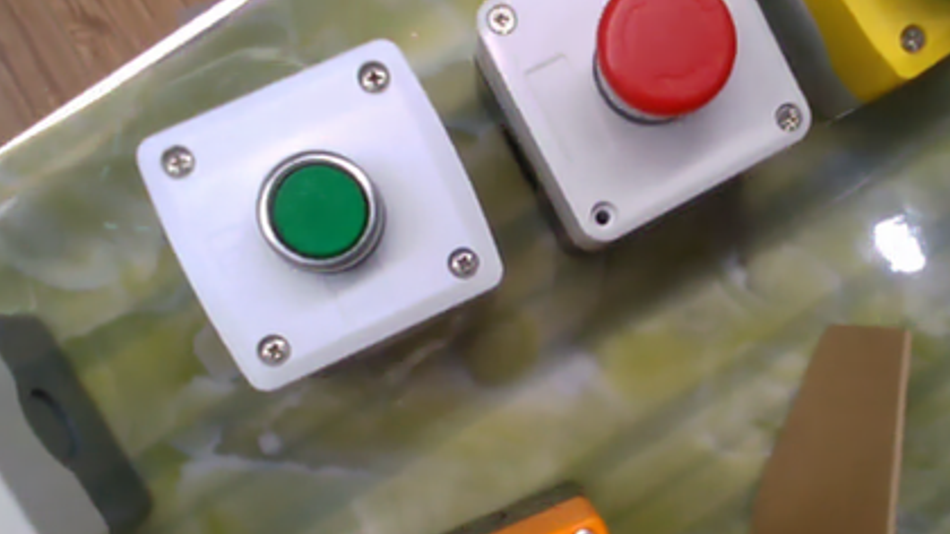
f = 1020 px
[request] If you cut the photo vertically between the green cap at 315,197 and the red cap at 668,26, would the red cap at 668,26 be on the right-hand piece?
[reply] yes
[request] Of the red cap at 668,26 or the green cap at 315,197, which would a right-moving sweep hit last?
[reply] the red cap
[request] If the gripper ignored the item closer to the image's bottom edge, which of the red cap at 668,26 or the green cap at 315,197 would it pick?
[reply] the red cap
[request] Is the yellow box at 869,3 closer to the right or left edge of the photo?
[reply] right
